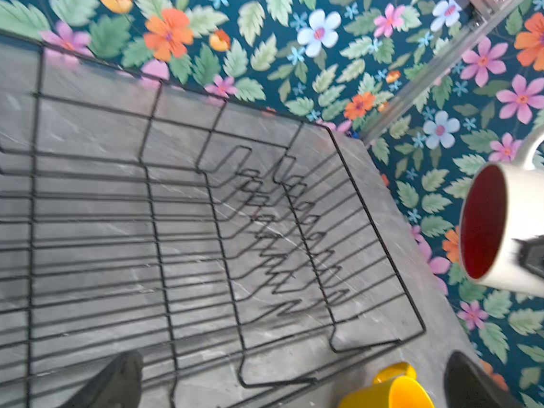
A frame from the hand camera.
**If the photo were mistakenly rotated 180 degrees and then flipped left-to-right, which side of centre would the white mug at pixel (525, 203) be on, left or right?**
right

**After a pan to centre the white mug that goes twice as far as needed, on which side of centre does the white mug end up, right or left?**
left

